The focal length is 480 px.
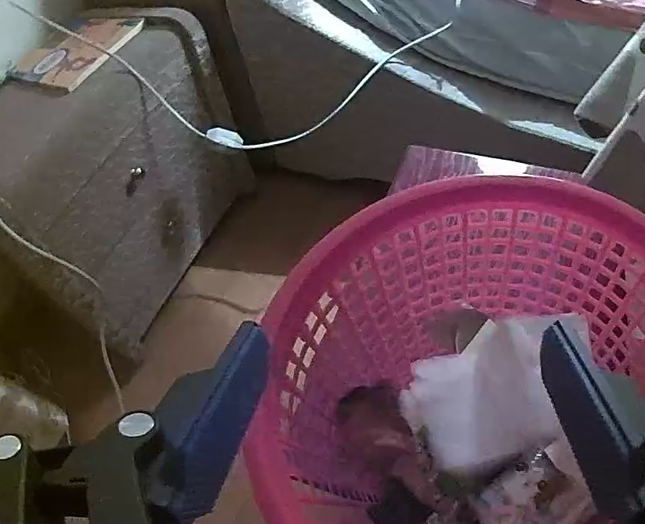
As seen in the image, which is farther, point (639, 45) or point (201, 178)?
point (201, 178)

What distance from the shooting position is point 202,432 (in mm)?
86

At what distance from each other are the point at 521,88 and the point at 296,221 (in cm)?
49.7

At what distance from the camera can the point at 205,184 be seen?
866 millimetres

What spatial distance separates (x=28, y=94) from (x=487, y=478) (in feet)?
2.640

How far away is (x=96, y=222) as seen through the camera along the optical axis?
673mm

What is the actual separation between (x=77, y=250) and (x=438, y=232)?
0.595 m

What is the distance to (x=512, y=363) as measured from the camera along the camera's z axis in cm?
23.1

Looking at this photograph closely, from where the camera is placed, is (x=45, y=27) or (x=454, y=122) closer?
(x=454, y=122)

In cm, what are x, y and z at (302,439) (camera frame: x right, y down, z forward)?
(-1.1, 7.9, 20.7)

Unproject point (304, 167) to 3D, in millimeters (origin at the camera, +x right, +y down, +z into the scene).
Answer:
(-37, -185, 944)

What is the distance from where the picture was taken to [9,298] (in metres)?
0.884

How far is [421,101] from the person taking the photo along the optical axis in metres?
0.673

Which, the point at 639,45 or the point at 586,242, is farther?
the point at 639,45

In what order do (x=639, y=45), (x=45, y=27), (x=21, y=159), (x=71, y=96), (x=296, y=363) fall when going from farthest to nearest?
(x=45, y=27) → (x=71, y=96) → (x=21, y=159) → (x=639, y=45) → (x=296, y=363)

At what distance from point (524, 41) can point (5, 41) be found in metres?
0.918

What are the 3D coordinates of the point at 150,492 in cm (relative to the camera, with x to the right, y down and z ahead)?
(-3.0, 3.8, 7.1)

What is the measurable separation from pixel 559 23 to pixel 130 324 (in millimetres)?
827

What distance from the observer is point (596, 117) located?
1.385ft

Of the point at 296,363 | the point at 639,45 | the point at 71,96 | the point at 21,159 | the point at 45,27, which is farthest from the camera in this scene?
the point at 45,27

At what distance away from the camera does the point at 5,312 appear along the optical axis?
0.882 meters

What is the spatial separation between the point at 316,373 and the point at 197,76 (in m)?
0.661

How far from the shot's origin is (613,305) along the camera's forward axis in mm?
217
